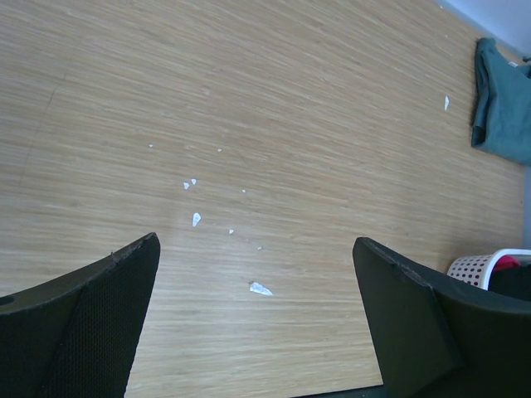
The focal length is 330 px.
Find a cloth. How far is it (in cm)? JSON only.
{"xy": [502, 120], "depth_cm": 65.1}
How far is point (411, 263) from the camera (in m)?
0.107
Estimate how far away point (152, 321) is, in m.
0.358
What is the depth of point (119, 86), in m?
0.352
